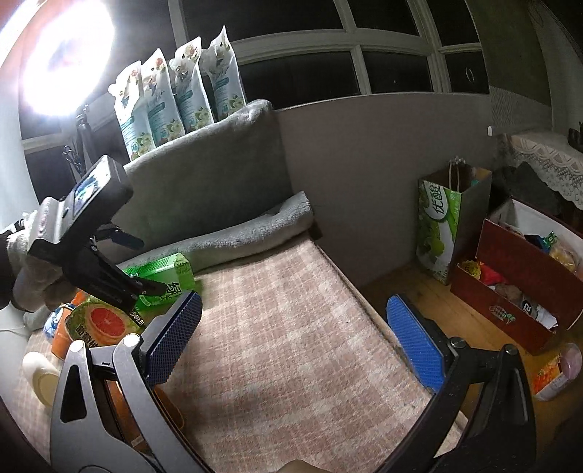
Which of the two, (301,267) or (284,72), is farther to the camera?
(284,72)

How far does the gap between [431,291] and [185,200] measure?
0.553 m

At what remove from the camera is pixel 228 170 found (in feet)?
1.061

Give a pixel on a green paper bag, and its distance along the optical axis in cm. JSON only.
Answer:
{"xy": [441, 233], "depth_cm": 41.2}

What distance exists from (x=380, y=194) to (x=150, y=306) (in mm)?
444

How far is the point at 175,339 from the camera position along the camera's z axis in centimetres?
7.9

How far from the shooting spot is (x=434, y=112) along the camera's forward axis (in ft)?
1.221

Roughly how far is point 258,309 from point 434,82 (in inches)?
69.32

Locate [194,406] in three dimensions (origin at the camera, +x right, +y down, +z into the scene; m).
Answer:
(-0.087, 0.156, 0.138)

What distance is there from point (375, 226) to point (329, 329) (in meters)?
0.316

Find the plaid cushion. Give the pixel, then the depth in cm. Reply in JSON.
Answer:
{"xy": [284, 345], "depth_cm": 18.7}

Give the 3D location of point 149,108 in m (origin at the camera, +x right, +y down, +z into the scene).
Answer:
(-0.285, -0.245, 0.332)

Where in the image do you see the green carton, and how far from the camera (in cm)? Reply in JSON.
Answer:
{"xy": [163, 273], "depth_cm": 24.4}

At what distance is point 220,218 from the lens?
351 millimetres

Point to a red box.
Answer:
(519,282)

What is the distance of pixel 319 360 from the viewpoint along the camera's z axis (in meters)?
0.163

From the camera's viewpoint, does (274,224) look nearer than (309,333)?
No

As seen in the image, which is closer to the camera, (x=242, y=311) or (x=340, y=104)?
(x=242, y=311)

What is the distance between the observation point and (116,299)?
158 mm

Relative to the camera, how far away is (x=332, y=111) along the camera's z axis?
0.326m

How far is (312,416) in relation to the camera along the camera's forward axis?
121 mm
